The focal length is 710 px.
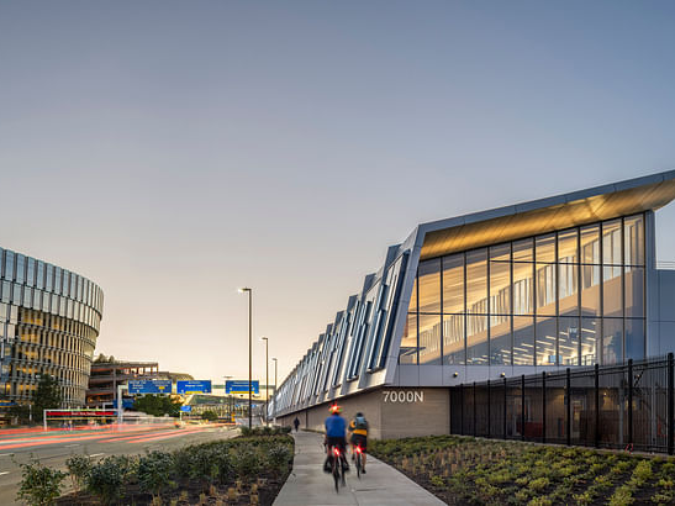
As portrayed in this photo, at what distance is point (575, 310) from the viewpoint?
33941 millimetres

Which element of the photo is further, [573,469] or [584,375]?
[584,375]

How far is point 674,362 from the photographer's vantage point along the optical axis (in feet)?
48.3

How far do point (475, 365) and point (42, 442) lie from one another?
88.9 ft

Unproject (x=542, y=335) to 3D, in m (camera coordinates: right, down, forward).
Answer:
(9.71, 3.89, 33.38)

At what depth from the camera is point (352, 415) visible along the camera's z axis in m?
42.6

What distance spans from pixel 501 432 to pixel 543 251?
1176 centimetres

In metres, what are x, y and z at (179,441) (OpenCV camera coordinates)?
(-10.47, 12.49, 47.21)

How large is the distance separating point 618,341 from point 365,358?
12.2 meters

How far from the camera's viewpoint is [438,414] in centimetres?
3288

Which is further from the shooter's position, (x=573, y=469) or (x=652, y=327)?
(x=652, y=327)

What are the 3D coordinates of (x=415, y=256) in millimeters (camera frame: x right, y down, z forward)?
(3387, 136, 30784)

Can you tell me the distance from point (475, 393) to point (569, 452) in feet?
39.1

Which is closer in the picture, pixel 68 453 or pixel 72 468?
pixel 72 468

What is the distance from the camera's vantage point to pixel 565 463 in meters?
15.7

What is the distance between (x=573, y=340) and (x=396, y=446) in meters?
11.2

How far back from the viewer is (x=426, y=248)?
32084mm

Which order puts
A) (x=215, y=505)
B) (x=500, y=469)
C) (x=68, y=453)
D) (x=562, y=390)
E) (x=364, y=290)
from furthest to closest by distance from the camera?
(x=364, y=290), (x=68, y=453), (x=562, y=390), (x=500, y=469), (x=215, y=505)

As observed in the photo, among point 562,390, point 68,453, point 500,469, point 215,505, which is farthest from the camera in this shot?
point 68,453

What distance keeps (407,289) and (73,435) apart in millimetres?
39610

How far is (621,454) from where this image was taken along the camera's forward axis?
1531 cm

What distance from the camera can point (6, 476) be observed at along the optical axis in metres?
20.2

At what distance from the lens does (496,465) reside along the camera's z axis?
56.5 feet
